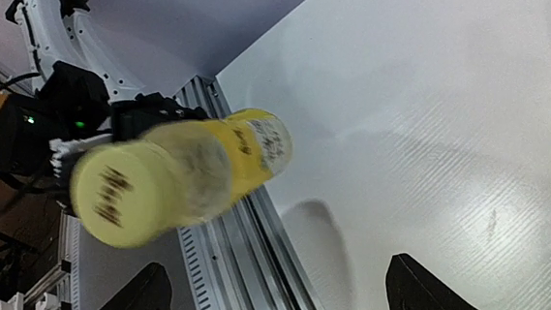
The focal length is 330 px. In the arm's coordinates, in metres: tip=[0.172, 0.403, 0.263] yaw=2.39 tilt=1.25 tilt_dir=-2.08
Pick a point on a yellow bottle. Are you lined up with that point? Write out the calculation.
Yellow bottle: pixel (137, 189)
Spot straight below the gripper: (425, 304)
Error right in the image ≈ -0.014 m
Error up in the image ≈ 0.017 m
Image right, in the arm's axes = (cos(yaw), sin(yaw)) = (cos(2.39), sin(2.39)) = (-0.731, 0.683)
Image up, in the arm's axes = (-sin(yaw), cos(yaw)) = (-0.683, -0.731)
Move = error right · image right + error up · image up = -0.014 · (-0.731, 0.683) + 0.017 · (-0.683, -0.731) = (-0.001, -0.022) m
Target = tip + move = (0.172, 0.403) + (-0.001, -0.022) = (0.171, 0.381) m
Length of the move = √((-0.001)² + (-0.022)²) = 0.022 m
Lined up (within 0.02 m)? 0.022 ≥ 0.02, so no
